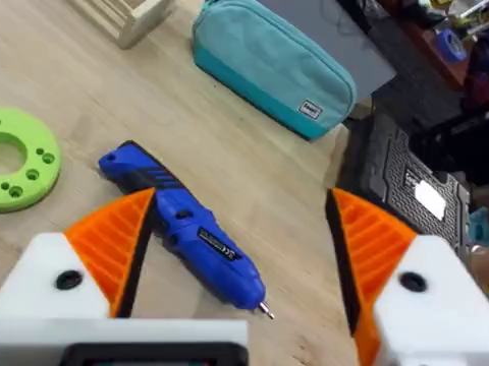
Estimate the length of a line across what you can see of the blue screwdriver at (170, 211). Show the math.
True size ≈ 23.1 cm
Opposite edges: (110, 151), (268, 310)
Size in pixels = √((268 - 110)² + (310 - 151)²) = 224 px
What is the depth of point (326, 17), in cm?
134.1
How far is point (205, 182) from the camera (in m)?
0.418
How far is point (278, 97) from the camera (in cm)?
48.7
